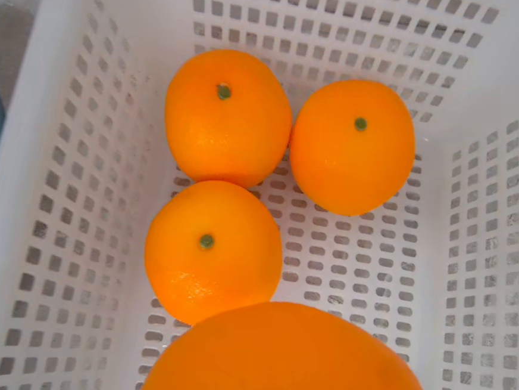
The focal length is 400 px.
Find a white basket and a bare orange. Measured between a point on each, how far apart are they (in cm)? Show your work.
White basket: pixel (479, 271), depth ≈ 23.7 cm
Bare orange: pixel (225, 104), depth ≈ 22.0 cm
Offset in the image plane ≈ 17.1 cm
Depth offset = 23.7 - 22.0 = 1.7 cm
Straight-line distance = √(offset in the image plane² + depth offset²) = √(17.1² + 1.7²) = 17.2 cm
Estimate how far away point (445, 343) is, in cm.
25.3
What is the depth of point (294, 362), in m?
0.08
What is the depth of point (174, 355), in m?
0.08
